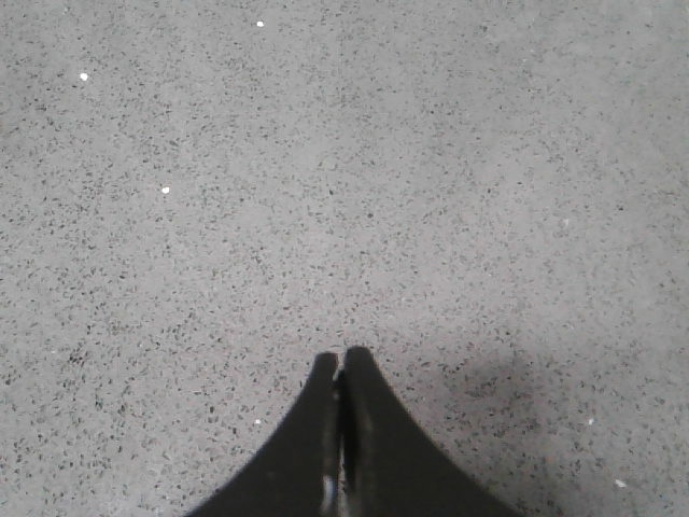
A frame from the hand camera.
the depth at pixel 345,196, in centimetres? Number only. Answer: 31.2
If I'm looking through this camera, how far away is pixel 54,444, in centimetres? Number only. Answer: 24.4
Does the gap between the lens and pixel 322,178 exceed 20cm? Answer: yep
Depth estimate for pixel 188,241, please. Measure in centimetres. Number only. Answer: 29.4
